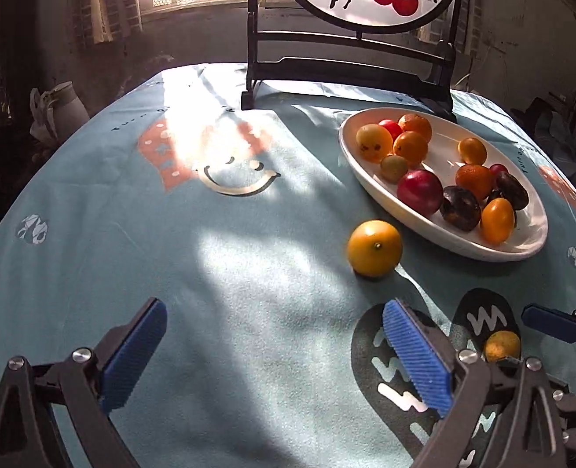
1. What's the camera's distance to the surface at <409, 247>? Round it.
0.20 m
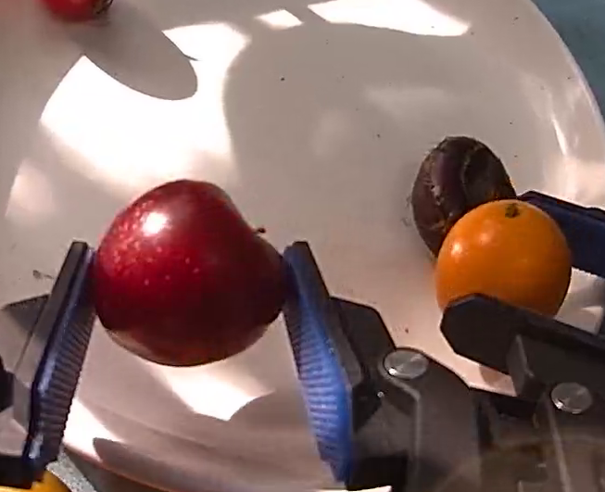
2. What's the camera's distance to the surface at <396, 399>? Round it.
0.08 m
